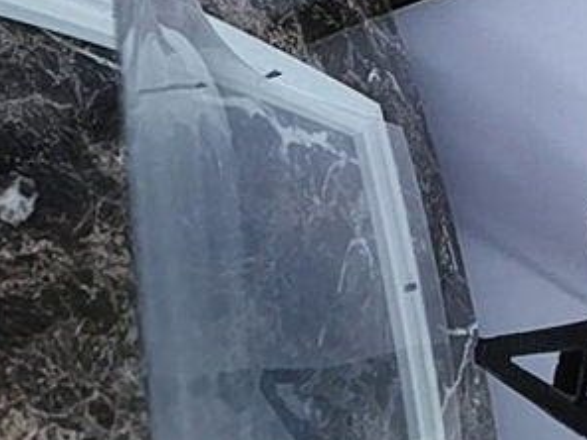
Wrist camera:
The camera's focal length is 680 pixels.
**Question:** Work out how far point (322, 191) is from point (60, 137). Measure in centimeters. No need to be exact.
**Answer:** 17 cm

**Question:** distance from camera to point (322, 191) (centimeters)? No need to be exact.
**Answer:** 35 cm

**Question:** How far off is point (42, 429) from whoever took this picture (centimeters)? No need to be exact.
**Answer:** 16 cm

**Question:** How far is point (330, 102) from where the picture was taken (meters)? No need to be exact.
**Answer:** 0.35 m

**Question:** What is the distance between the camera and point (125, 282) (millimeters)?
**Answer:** 204 mm

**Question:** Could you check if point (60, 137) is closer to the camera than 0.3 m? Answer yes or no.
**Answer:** yes

